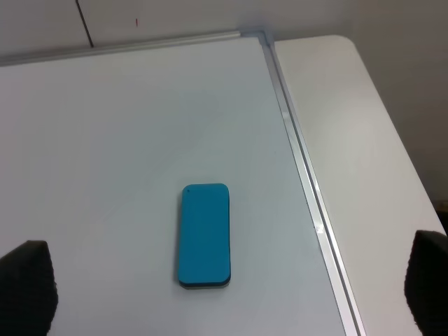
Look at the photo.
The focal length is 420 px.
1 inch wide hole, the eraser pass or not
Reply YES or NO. NO
